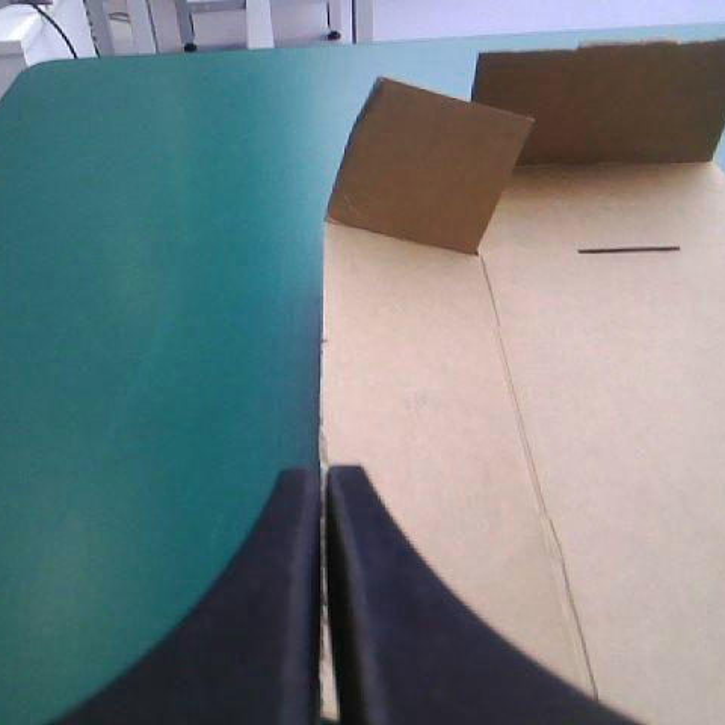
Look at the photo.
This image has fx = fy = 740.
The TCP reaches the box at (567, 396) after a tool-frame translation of 12.5 centimetres to the right, 9.2 centimetres down and 23.1 centimetres forward.
